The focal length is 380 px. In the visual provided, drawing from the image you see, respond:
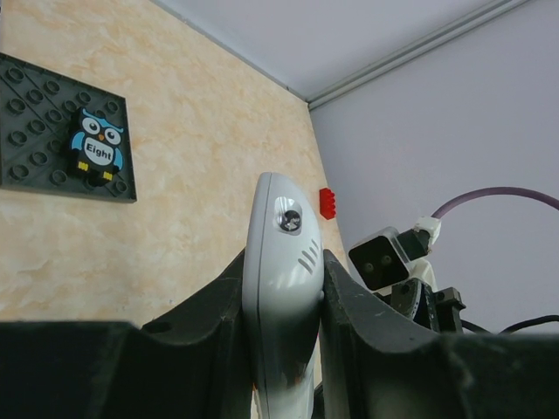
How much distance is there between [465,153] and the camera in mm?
791

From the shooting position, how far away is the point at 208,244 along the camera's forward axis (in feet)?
1.647

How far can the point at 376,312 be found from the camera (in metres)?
0.087

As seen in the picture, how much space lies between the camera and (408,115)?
2.849 ft

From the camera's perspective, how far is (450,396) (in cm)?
3.5

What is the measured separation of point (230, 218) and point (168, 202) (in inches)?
4.45

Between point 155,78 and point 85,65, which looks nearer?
point 85,65

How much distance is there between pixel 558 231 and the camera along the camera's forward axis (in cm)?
68.9

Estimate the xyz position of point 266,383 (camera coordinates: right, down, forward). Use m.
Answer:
(-0.003, 0.047, 0.101)

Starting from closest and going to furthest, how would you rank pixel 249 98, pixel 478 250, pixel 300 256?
pixel 300 256, pixel 249 98, pixel 478 250

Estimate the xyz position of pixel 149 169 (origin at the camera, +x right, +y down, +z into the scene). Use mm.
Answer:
(-157, -48, 459)

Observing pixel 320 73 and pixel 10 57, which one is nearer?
pixel 10 57

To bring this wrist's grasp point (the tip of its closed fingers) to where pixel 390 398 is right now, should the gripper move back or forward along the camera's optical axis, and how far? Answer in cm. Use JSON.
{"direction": "back", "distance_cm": 9.8}

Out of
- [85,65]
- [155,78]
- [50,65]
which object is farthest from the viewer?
[155,78]

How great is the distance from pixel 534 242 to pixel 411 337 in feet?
2.595

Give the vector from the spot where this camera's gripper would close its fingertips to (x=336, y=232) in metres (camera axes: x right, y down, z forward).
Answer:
(0.127, 0.033, 0.705)

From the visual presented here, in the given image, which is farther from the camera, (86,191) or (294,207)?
(86,191)

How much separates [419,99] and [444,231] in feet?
1.010

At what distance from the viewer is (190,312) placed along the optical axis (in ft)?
0.282

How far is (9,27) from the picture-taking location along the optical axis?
0.368 m

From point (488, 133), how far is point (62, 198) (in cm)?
77.6

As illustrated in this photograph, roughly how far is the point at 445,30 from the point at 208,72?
546 mm

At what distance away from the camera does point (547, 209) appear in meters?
0.702

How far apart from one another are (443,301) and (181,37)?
1.792ft

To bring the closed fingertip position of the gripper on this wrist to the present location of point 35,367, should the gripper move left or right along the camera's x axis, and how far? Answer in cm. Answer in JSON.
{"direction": "left", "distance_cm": 2.4}

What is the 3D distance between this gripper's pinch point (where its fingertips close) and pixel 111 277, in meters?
0.286

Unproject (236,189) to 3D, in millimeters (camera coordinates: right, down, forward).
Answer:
(-67, -31, 592)
